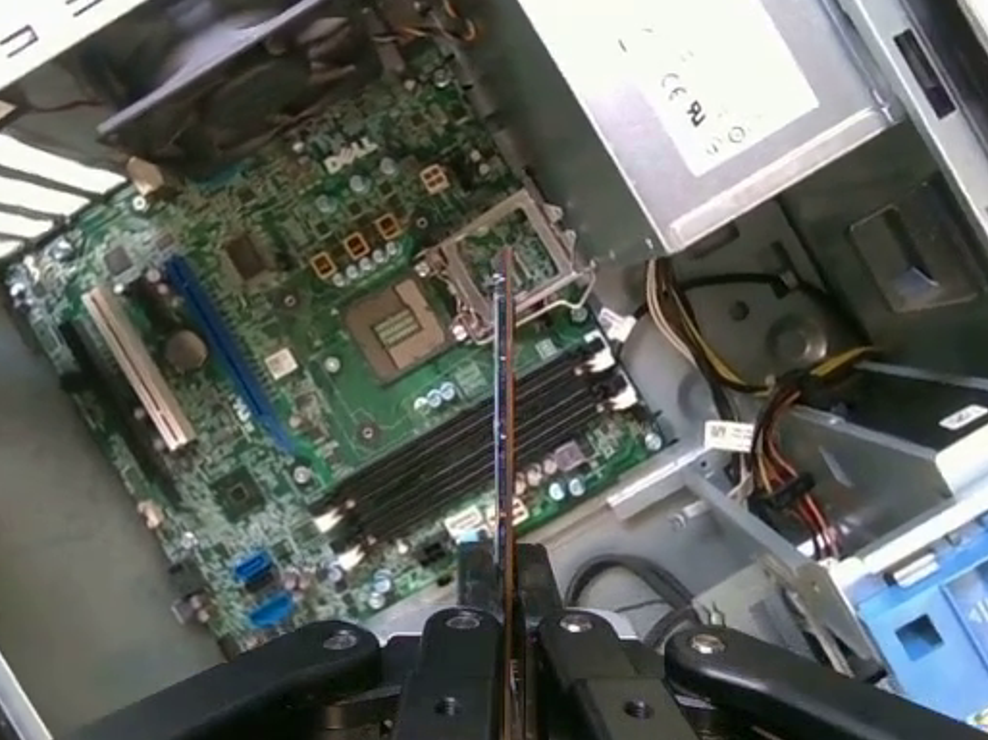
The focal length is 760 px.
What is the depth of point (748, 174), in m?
0.23
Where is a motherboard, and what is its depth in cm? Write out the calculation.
Location: (266, 332)
Opposite edges: (120, 472), (571, 238)
Size in pixels = sqrt((571 - 120)^2 + (472 - 238)^2) = 508 px
Physical size: about 24.9 cm
Depth = focal length * physical size / size in pixels = 760 * 24.9 / 508 = 37.3 cm
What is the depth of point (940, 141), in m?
0.21
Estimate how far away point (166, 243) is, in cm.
37.4
